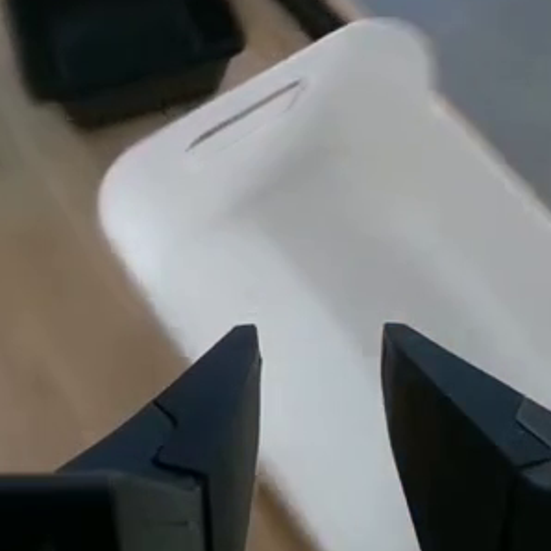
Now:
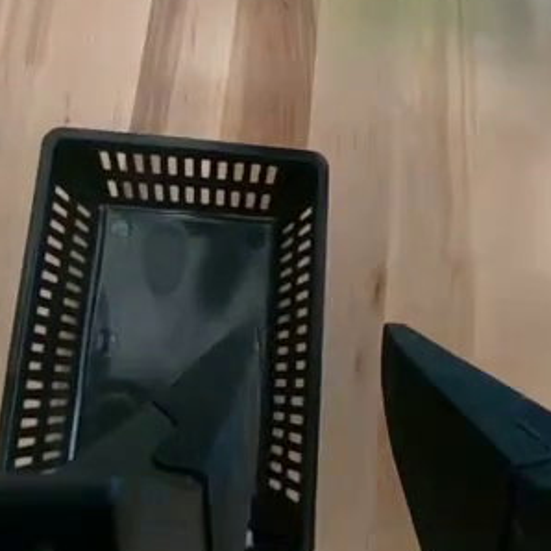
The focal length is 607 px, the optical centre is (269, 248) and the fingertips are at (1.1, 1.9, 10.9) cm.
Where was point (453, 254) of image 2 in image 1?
[26, 374]
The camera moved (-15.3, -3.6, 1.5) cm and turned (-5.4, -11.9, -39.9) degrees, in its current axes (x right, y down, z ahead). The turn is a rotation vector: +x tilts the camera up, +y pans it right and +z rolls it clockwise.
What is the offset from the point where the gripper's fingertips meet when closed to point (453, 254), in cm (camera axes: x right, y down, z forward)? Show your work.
Same point in image 1: (26, 374)
Lens distortion: small
Without the rotation = (26, 374) rotated by (5.4, 11.9, 39.9) degrees = (151, 182)
Disparity in x = 151 - 453 = -302 px
Pixels from centre = 151 - 269 = -118 px
Depth = (focal length · move right - pixels from centre · move ahead) / disparity = (607 · (-15.3) - (-118) · 1.5) / (-302) = (-9287.1 - (-177)) / (-302) = -9110.1 / (-302) = 30.2 cm
Right of the camera = (x - centre x) · depth / focal length = (453 - 269) · 30.2 / 607 = 9.2 cm
Down from the camera = (y - centre y) · depth / focal length = (254 - 248) · 30.2 / 607 = 0.3 cm
From the fingertips = (right, down, depth) - fingertips = (9.2, 0.3, 30.2) - (1.1, 1.9, 10.9) = (8.1, -1.6, 19.3) cm
Between the fingers? no
